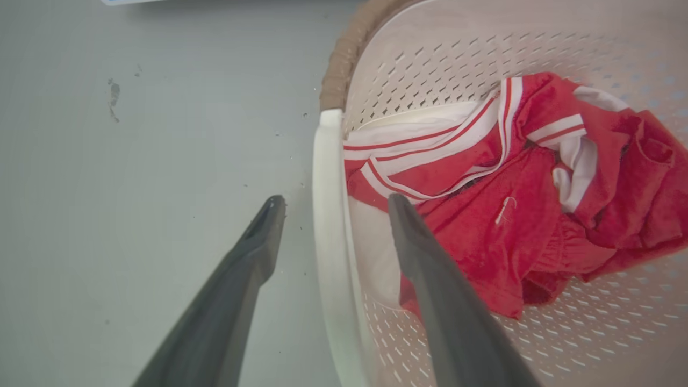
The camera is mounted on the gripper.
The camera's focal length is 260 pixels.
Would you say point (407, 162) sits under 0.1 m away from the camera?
Nope.
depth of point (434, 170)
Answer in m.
0.24
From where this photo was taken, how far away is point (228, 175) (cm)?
26
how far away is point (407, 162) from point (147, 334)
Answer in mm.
300
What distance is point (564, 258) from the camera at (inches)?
8
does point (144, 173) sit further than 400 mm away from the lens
Nope.
